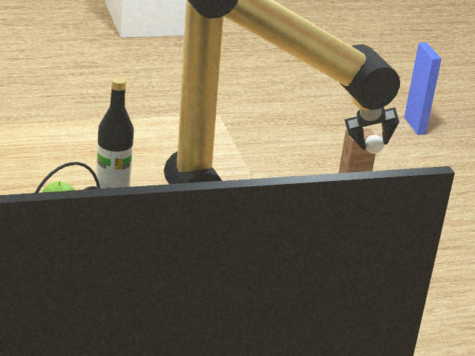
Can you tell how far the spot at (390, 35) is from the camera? approx. 18.0 feet
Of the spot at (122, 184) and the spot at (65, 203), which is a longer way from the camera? the spot at (122, 184)
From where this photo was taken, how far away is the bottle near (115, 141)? approx. 8.7 feet
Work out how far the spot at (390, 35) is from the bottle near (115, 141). approx. 9.9 feet
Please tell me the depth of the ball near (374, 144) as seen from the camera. approx. 9.2 feet
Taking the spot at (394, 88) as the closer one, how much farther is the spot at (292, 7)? approx. 10.1 feet
